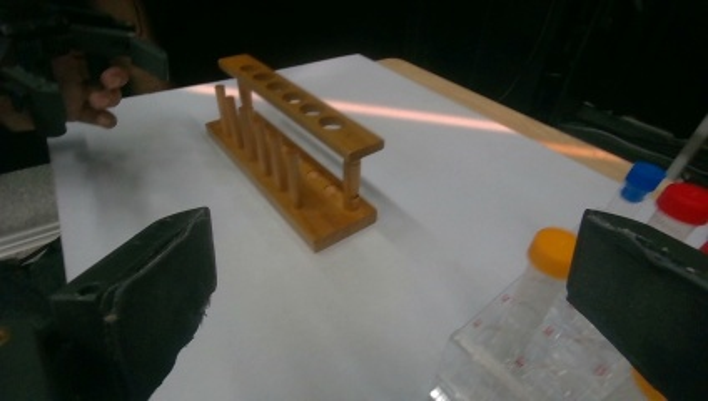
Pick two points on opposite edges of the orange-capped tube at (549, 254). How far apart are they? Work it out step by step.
Physical span ≈ 2.1 cm
Edges: (545, 273), (556, 227)
Span in pixels = √((556 - 545)² + (273 - 227)²) = 47 px
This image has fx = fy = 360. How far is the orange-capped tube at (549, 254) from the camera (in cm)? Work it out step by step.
Distance = focal length · physical span / span in pixels = 360 · 2.1 / 47 = 16.1 cm
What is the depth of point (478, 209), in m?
0.35
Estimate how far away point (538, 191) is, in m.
0.38
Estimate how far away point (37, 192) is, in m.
1.30
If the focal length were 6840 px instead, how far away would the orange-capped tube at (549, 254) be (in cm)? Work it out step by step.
Distance = focal length · physical span / span in pixels = 6840 · 2.1 / 47 = 305.6 cm
